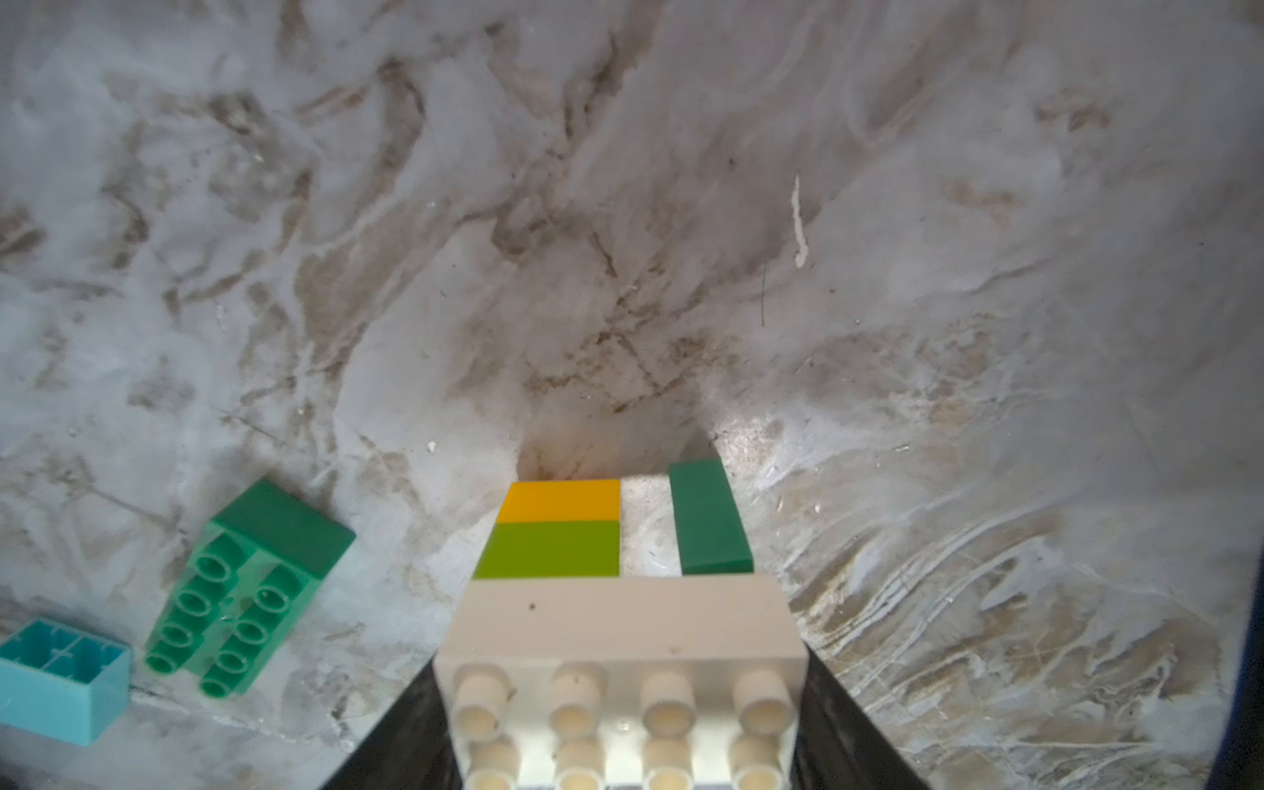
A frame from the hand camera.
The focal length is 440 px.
How far is the yellow brick at pixel (560, 499) from where the picture was taken, in cm?
=> 11.6 cm
what is distance between the long white brick at pixel (615, 615) and the lime brick at pixel (551, 546)
Use cm.
=> 2.6 cm
I'd like to know which is nearer the camera: the lime brick at pixel (551, 546) or the loose long green brick at pixel (259, 568).
=> the lime brick
What is the length of the loose long green brick at pixel (259, 568) at its widest or tallest, whichever is longer, in cm?
=> 6.2 cm
narrower than 7 cm, the loose long green brick at pixel (259, 568)?
=> yes
